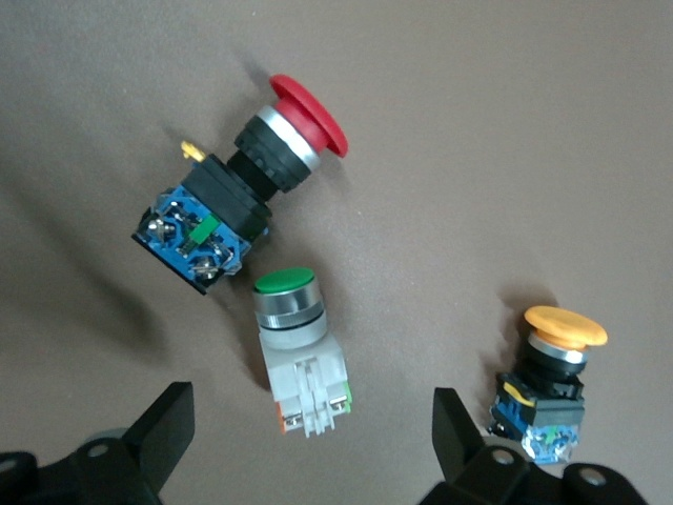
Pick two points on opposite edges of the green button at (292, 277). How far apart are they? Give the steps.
Actual size ≈ 2.2 cm
Opposite edges: (255, 286), (314, 273)
Size in the image = √((314 − 255)² + (286 − 273)²) = 60 px
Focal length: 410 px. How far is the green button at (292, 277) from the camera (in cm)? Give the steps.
Distance = focal length × actual size ÷ size in the image = 410 × 2.2 ÷ 60 = 15.0 cm
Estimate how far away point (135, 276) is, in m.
0.158
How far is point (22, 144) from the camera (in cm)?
14.0
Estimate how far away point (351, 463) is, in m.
0.204
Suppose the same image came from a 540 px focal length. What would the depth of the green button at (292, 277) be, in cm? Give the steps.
Distance = focal length × actual size ÷ size in the image = 540 × 2.2 ÷ 60 = 19.8 cm
